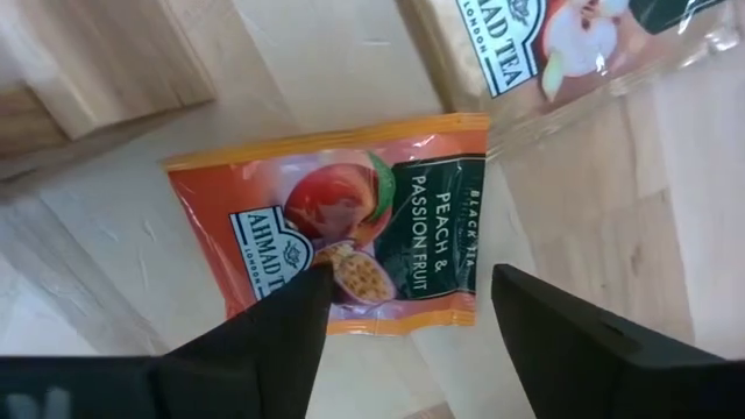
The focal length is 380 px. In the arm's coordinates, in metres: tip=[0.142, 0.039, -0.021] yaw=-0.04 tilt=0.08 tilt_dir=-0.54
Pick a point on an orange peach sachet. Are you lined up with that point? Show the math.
Orange peach sachet: pixel (348, 238)
Where the gripper would land: (409, 274)
Gap right in the image ≈ -0.018 m
Gap up in the image ≈ 0.018 m
Image right, in the arm's axes = (cos(yaw), sin(yaw)) = (cos(-0.04), sin(-0.04)) = (0.999, -0.040)
Image up, in the arm's axes = (-sin(yaw), cos(yaw)) = (0.040, 0.999)
Move = gap right × image right + gap up × image up = -0.018 × (0.999, -0.040) + 0.018 × (0.040, 0.999) = (-0.017, 0.019) m
New position = tip + move = (0.142, 0.039) + (-0.017, 0.019) = (0.125, 0.058) m
Distance to move = √((-0.017)² + 0.019²) = 0.025 m
Lined up (within 0.02 m)? 0.025 ≥ 0.02, so no
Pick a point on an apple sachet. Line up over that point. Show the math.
Apple sachet: pixel (583, 34)
Where the gripper would land: (409, 274)
Gap right in the image ≈ 0.033 m
Gap up in the image ≈ 0.063 m
Image right, in the arm's axes = (cos(yaw), sin(yaw)) = (cos(-0.04), sin(-0.04)) = (0.999, -0.040)
Image up, in the arm's axes = (-sin(yaw), cos(yaw)) = (0.040, 0.999)
Move = gap right × image right + gap up × image up = 0.033 × (0.999, -0.040) + 0.063 × (0.040, 0.999) = (0.035, 0.062) m
New position = tip + move = (0.142, 0.039) + (0.035, 0.062) = (0.177, 0.101) m
Distance to move = √(0.035² + 0.062²) = 0.071 m
Lined up before moving (within 0.02 m)? 0.071 ≥ 0.02, so no
